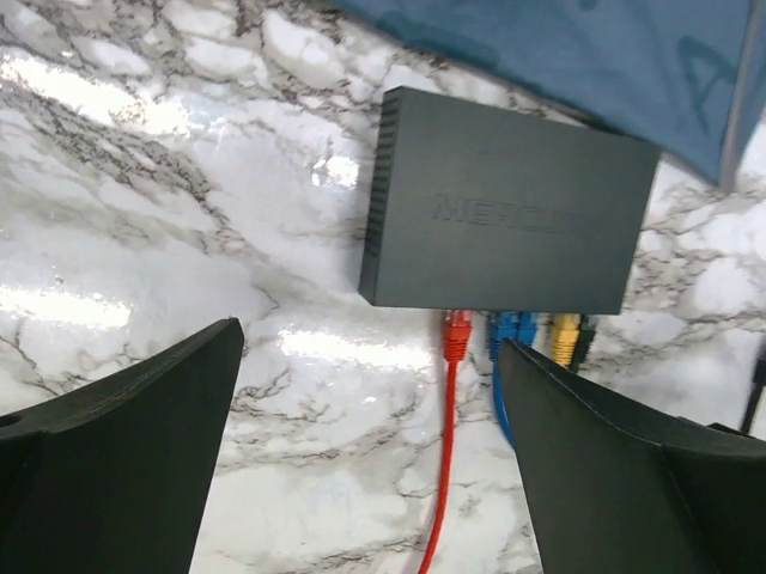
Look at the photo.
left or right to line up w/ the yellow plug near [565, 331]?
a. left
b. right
b. right

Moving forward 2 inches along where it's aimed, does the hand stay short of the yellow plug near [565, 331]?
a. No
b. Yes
b. Yes

